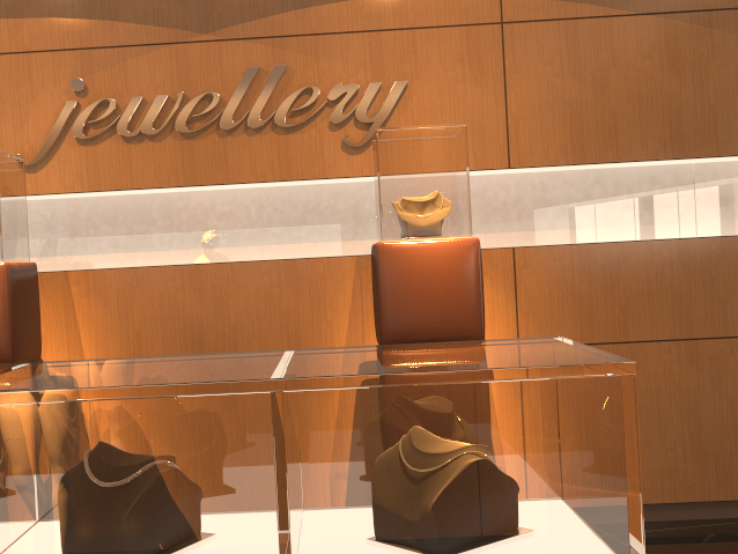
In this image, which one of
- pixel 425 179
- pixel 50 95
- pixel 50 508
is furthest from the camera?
pixel 50 95

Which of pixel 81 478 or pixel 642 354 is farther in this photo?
pixel 642 354

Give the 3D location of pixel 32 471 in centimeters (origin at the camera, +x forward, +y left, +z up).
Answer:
(179, 60, -35)

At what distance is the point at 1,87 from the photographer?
5221 millimetres

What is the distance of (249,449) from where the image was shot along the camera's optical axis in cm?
181

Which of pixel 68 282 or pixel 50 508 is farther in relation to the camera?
pixel 68 282

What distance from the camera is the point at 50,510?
1.80 m

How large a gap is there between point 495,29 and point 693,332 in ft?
6.05

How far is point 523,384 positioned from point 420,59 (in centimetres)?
371

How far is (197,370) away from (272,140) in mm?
3386

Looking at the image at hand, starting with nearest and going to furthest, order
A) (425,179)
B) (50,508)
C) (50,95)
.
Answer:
(50,508), (425,179), (50,95)

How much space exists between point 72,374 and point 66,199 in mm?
3394

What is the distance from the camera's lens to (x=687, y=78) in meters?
5.33

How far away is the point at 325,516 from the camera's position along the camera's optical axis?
1812mm

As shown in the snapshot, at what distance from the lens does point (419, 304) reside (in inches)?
177

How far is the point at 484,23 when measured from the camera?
5304 mm

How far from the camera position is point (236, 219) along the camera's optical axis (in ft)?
17.3

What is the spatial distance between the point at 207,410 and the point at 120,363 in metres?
0.51

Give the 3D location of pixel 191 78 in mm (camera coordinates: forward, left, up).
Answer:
(5252, 919, 1030)

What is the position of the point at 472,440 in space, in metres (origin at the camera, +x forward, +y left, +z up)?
(1.82, -0.18, -0.29)

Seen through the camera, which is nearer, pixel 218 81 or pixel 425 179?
pixel 425 179

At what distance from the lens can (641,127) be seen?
533 centimetres

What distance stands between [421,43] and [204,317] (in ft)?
5.91
